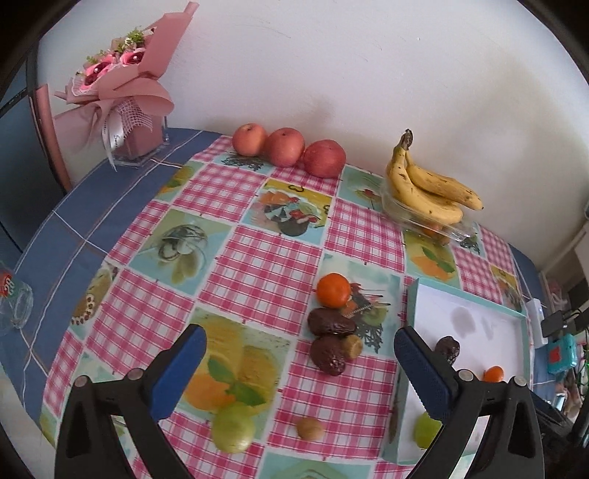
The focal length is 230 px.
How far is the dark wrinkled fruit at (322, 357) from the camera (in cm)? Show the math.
True size: about 3.2 cm
Edges: (311, 360), (343, 352)
Apparent size = sqrt((343 - 311)^2 + (360 - 352)^2) = 33 px
Distance = focal length * true size / apparent size = 230 * 3.2 / 33 = 22.3 cm
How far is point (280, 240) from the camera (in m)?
0.309
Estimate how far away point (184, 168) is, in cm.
37.0
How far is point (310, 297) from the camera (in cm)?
27.0
